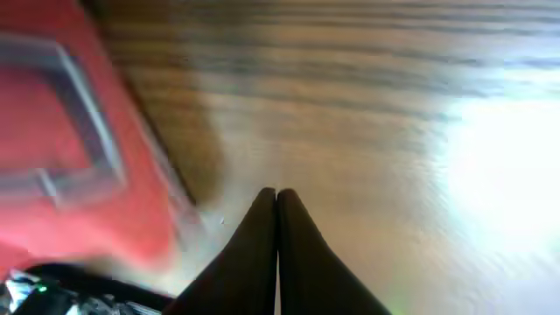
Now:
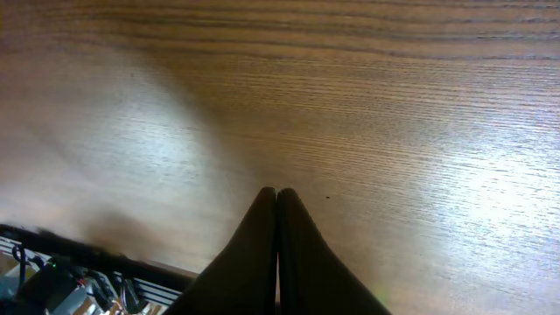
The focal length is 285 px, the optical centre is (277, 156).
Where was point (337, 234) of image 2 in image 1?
hidden
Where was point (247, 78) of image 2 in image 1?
[185, 117]
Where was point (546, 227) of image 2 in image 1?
out of view
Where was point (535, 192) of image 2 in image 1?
out of view
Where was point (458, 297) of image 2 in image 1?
out of view
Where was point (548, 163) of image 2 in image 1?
out of view
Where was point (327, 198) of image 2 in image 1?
hidden
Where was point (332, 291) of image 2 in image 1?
on the gripper
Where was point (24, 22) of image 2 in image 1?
out of view
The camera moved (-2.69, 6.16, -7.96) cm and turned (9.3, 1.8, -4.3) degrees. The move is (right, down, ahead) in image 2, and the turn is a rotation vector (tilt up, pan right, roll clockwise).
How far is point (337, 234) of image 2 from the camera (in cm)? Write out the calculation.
Match in image 1: hidden, so can't triangulate
Depth: about 25.9 cm
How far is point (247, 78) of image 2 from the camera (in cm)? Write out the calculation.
Match in image 1: (185, 117)
Lens distortion: small
Without the rotation = (185, 117) rotated by (-9.3, -1.8, 4.3) degrees = (178, 156)
Parallax in y = 156 - 78 = 78 px
Pixels from centre = 156 - 156 = 0 px
Depth = (focal length * move down - pixels from centre * move ahead) / parallax = (285 * 6.16 - 0 * (-7.96)) / 78 = (1755.6 - 0) / 78 = 1755.6 / 78 = 22.5 cm
